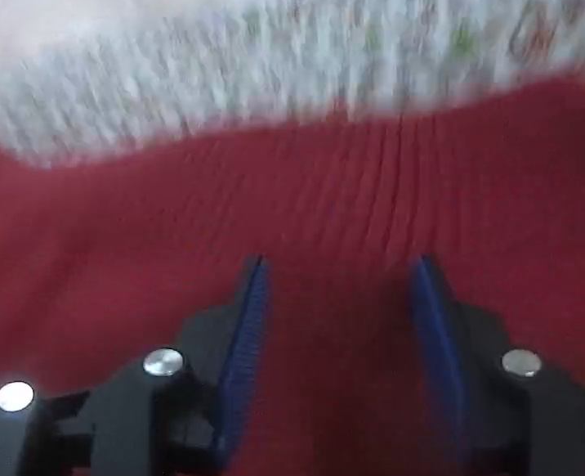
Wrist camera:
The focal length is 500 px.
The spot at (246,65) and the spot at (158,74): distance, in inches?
Looks like 2.9in.

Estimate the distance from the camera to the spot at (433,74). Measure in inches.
Somewhere near 7.9in.

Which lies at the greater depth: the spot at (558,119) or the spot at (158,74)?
I think the spot at (158,74).

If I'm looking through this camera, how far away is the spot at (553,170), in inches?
Around 6.3in.

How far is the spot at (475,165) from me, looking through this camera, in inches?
Its depth is about 6.8in.

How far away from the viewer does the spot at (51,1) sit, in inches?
28.1in or so.

